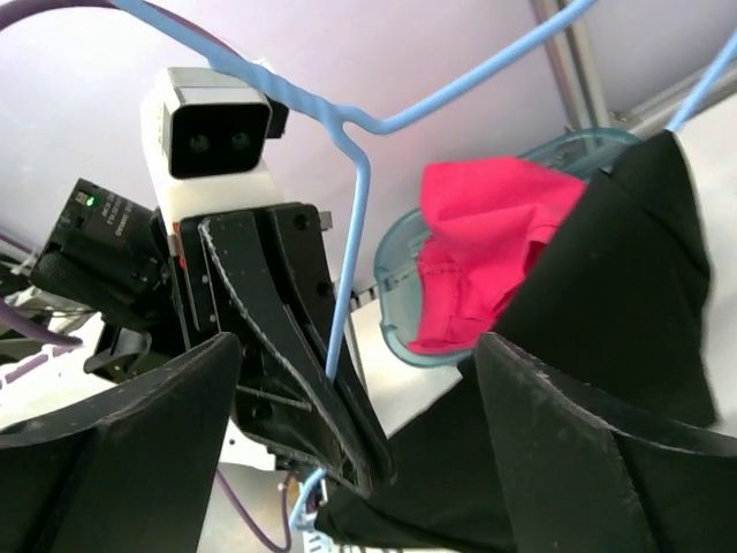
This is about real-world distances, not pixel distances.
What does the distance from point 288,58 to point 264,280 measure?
16.22 inches

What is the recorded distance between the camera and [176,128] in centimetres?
17.4

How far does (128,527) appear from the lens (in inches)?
3.13

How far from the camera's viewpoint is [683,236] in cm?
19.0

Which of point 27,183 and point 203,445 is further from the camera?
point 27,183

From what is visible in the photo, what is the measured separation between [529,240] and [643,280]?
25.5cm

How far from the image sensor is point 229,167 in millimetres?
206

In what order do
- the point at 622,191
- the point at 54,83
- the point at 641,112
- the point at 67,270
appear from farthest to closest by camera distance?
the point at 641,112 → the point at 54,83 → the point at 67,270 → the point at 622,191

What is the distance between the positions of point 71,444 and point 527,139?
671 millimetres

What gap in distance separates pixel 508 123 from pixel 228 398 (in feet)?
1.921

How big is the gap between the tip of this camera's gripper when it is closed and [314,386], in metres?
0.033

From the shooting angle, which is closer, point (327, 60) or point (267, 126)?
point (267, 126)

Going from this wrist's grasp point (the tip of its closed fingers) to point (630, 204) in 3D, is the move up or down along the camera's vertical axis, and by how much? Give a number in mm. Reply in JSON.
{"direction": "up", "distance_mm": 52}

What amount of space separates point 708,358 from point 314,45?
0.528 metres

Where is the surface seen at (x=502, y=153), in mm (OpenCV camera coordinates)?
(194, -183, 650)

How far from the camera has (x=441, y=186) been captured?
611 millimetres

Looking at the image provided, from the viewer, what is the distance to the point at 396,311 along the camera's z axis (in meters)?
0.620

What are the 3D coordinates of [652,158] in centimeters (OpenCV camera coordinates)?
(11.8, -5.1, 18.6)

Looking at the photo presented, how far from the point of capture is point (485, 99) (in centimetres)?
58.1

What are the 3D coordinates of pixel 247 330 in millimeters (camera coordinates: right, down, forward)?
(-52, 22, 195)

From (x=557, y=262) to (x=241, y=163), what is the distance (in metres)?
0.151

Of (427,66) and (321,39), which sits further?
(427,66)

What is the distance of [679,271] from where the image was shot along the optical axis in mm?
197

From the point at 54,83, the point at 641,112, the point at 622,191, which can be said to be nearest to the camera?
the point at 622,191

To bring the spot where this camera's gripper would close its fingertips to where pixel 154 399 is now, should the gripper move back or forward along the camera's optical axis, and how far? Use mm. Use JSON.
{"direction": "back", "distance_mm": 59}

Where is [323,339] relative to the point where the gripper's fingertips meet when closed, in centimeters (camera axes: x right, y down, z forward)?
(-1.5, 0.4, 3.5)

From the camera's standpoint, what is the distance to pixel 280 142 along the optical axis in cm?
58.6
